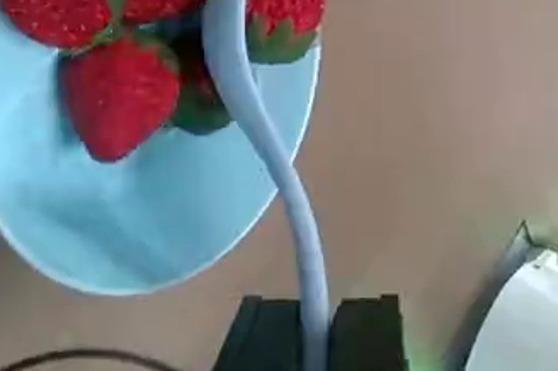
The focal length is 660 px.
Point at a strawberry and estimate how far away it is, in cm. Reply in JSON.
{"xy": [121, 87], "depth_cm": 17.9}
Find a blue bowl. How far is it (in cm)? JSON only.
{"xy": [131, 225], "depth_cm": 20.3}
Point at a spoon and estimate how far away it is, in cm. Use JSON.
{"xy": [227, 2], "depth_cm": 17.8}
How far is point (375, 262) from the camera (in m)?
0.400
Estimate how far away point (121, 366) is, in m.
0.260
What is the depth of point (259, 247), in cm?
30.5
